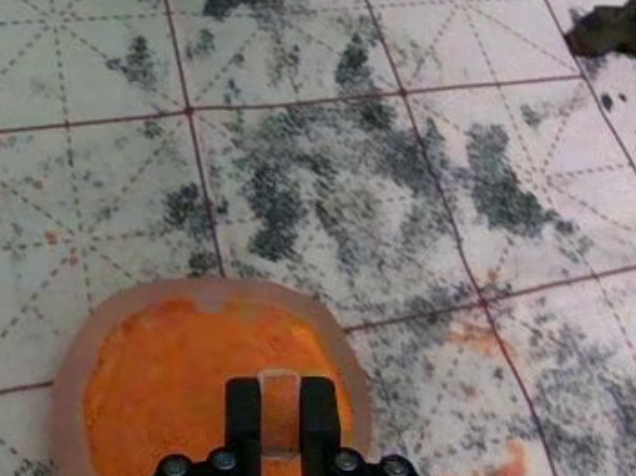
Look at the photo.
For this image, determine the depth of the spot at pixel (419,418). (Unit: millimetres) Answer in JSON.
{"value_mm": 265}
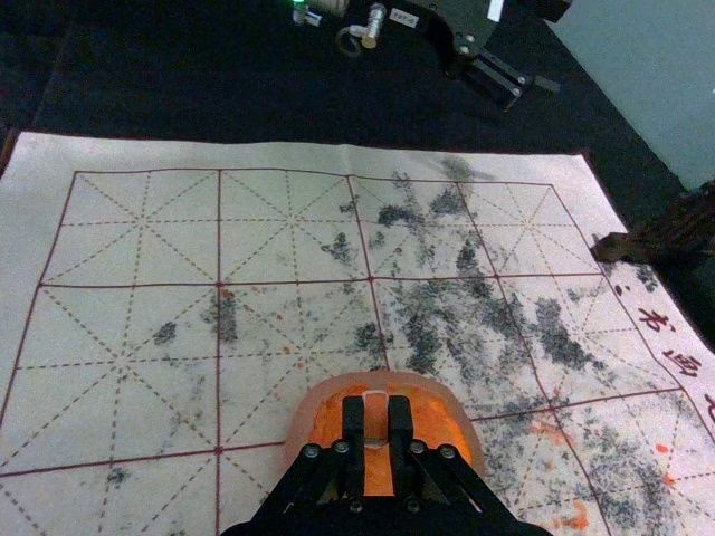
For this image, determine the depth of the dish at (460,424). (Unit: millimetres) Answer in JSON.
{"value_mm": 235}
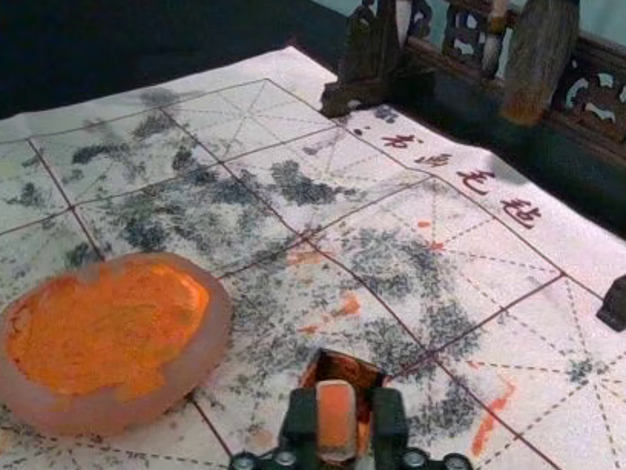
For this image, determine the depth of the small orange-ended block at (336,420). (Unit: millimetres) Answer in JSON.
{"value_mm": 155}
